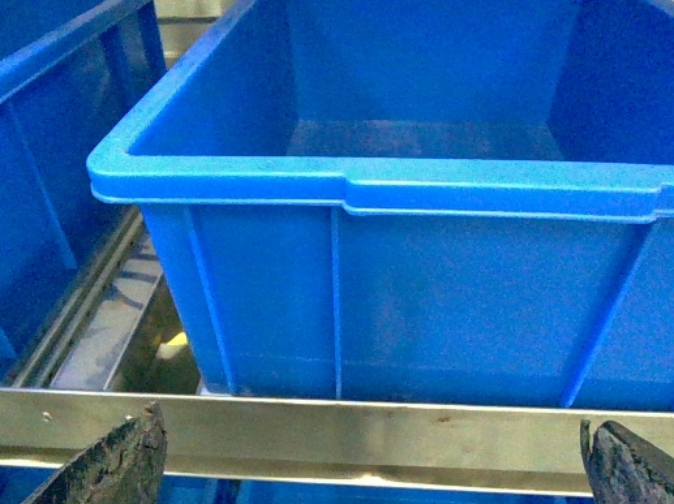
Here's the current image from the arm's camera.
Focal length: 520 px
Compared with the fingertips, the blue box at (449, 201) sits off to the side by 1.5 in to the right.
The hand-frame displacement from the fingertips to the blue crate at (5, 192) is 8.9 in to the left, 1.1 in down and 10.3 in forward.
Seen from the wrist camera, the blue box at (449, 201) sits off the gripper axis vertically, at 0.3 in up.
